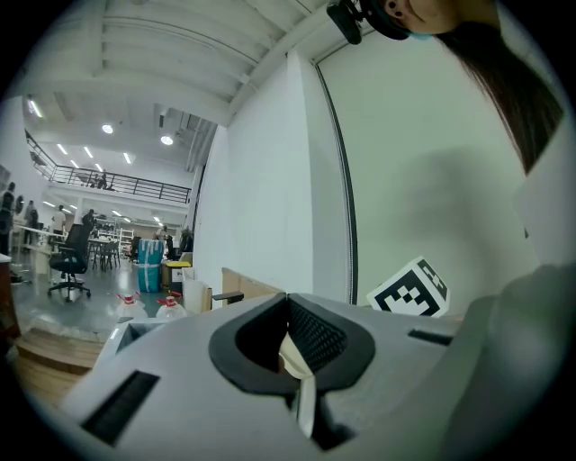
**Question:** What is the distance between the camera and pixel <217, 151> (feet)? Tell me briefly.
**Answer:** 5.7 feet, roughly.

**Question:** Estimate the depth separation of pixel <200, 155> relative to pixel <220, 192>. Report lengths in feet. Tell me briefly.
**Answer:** By about 12.6 feet.

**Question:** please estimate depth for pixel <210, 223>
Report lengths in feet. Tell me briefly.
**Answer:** About 4.3 feet from the camera.

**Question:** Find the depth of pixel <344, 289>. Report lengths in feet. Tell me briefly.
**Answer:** About 1.4 feet.

